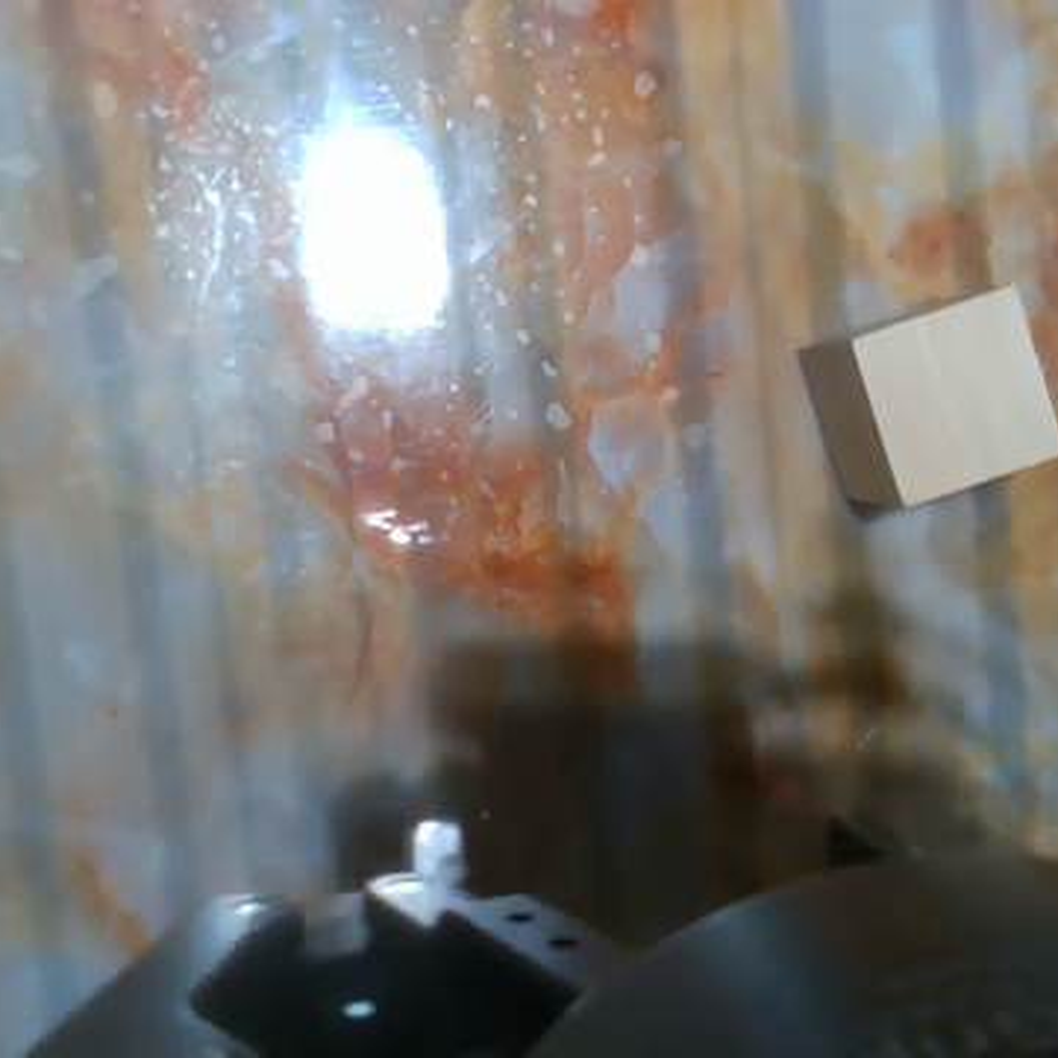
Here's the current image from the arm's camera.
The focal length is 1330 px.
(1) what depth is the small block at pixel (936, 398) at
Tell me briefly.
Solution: The range from the camera to the small block at pixel (936, 398) is 374mm.
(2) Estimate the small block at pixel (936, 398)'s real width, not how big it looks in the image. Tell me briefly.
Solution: Edge to edge, the small block at pixel (936, 398) spans 64mm.
